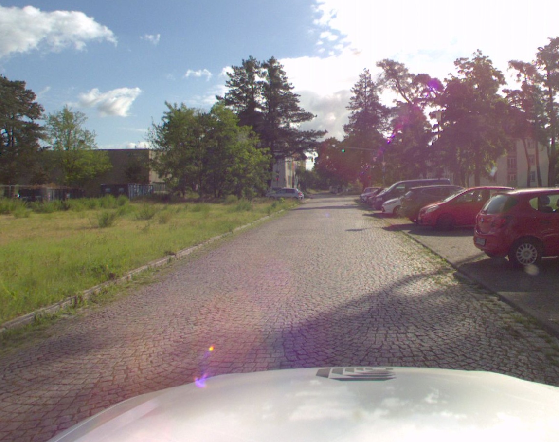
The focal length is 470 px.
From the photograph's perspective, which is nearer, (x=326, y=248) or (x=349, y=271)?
(x=349, y=271)

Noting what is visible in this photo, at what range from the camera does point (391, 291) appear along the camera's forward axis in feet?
21.3

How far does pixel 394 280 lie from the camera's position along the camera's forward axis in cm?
736

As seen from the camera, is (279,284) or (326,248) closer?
(279,284)

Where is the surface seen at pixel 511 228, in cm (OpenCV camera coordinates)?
(429, 15, 815)

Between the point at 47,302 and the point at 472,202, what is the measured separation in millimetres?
13034

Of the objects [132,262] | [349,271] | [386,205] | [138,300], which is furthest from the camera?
[386,205]

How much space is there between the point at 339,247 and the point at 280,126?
64.3 metres

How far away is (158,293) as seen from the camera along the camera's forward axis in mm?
7580

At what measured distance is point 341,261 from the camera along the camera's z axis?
368 inches

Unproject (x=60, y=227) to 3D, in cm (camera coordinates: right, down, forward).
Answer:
(-842, 17, 2031)

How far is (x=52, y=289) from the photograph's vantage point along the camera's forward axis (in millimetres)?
7477

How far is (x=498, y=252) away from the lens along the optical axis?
831 cm

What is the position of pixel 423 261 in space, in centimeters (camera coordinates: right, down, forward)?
(300, 82, 942)

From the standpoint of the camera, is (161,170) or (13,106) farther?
(13,106)

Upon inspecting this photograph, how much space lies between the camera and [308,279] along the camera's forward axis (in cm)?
761

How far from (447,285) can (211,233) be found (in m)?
9.68

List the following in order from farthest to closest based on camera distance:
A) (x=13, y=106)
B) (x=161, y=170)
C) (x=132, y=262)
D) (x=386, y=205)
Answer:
1. (x=13, y=106)
2. (x=161, y=170)
3. (x=386, y=205)
4. (x=132, y=262)

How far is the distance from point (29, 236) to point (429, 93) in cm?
4278

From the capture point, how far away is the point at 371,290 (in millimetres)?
6705

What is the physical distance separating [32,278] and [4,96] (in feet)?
260

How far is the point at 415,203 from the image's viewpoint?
18.3 metres

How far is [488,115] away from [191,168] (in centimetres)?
3865
